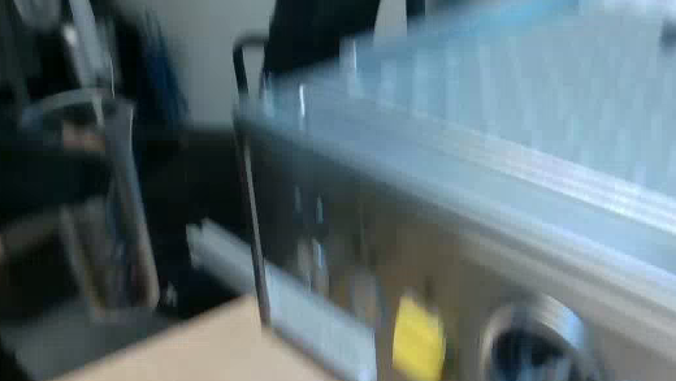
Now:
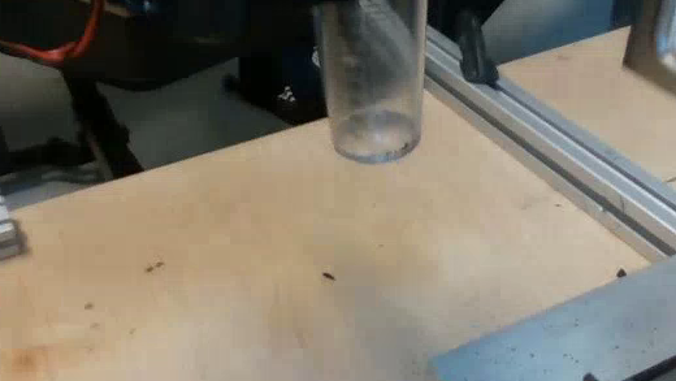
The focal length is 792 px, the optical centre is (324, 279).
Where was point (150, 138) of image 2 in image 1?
[41, 352]
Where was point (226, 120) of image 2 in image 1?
[115, 327]
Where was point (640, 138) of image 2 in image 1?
hidden
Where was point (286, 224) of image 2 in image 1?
out of view
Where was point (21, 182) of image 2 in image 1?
out of view
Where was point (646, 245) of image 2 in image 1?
out of view
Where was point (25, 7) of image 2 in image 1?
out of view
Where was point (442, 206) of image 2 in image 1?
out of view
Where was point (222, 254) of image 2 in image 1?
out of view
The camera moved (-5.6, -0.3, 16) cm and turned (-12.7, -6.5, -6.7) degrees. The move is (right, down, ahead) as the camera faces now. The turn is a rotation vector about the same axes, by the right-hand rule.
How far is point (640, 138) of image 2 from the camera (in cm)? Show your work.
Same point in image 1: hidden, so can't triangulate
Depth by eye ≈ 56.3 cm
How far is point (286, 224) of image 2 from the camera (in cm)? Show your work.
Same point in image 1: out of view, so can't triangulate
Depth by eye ≈ 51.1 cm
